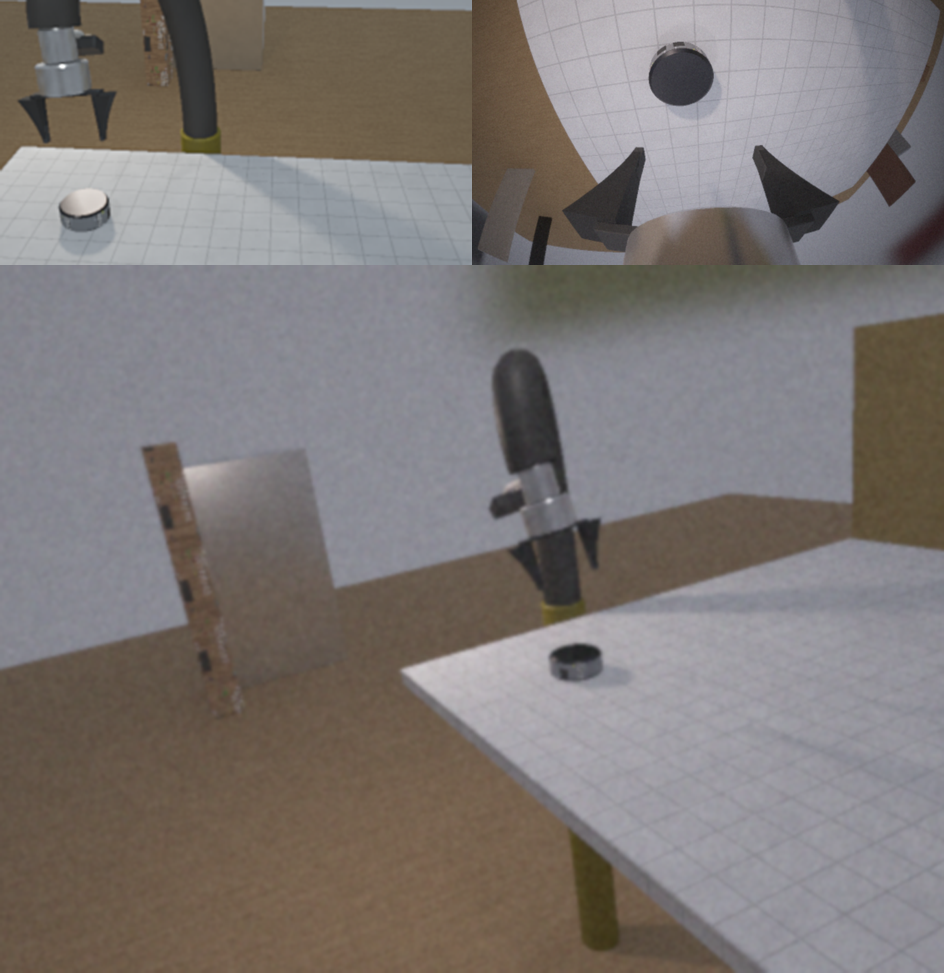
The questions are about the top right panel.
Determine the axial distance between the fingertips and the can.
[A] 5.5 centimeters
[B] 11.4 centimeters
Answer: [B]
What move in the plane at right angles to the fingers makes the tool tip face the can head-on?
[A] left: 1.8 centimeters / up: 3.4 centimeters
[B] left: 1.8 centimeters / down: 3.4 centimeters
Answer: [A]
